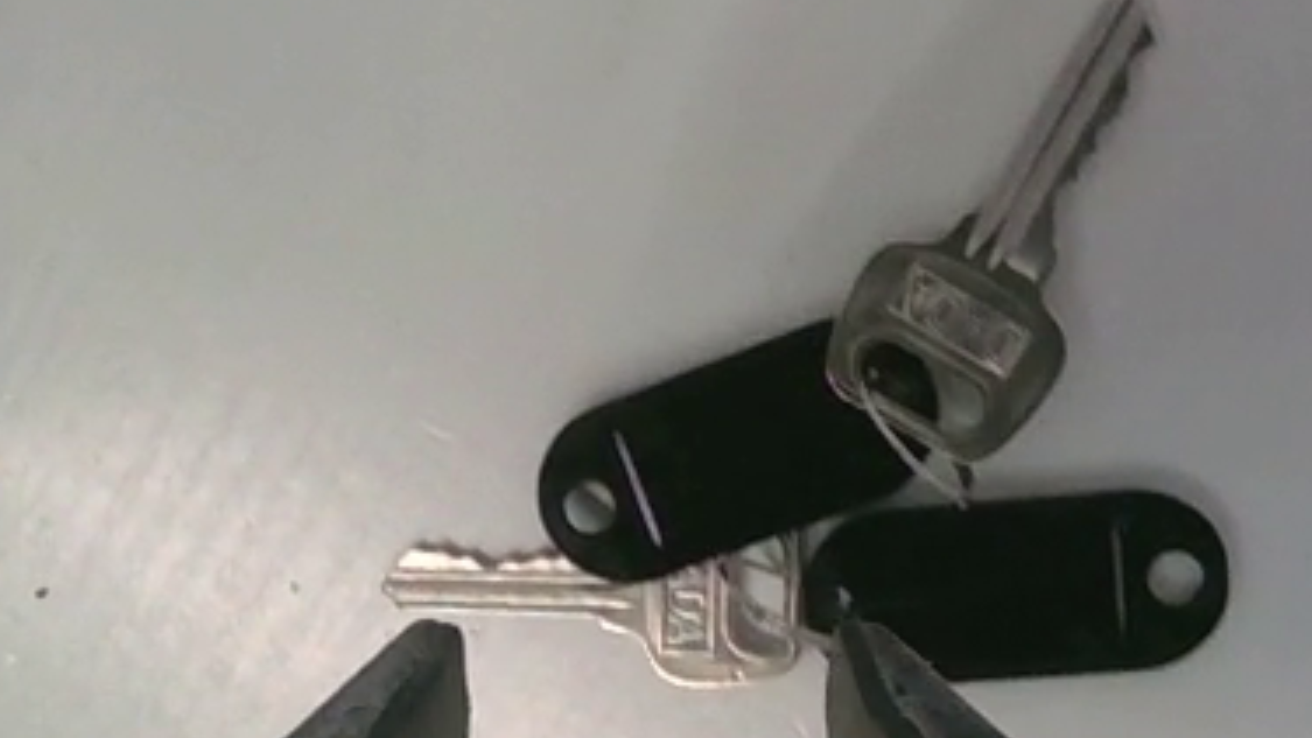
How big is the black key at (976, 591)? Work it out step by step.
Actual size ≈ 4.8 cm
Endpoints: (805, 605), (1227, 573)
Apparent size = sqrt((1227 - 805)^2 + (605 - 573)^2) = 423 px
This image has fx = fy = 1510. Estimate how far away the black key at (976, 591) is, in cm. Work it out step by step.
Distance from the camera = focal length * actual size / apparent size = 1510 * 4.8 / 423 = 17.1 cm
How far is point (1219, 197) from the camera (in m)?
0.163
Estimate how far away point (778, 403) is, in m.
0.174
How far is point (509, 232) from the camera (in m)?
0.179
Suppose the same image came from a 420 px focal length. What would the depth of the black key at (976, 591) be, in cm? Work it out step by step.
Distance from the camera = focal length * actual size / apparent size = 420 * 4.8 / 423 = 4.8 cm
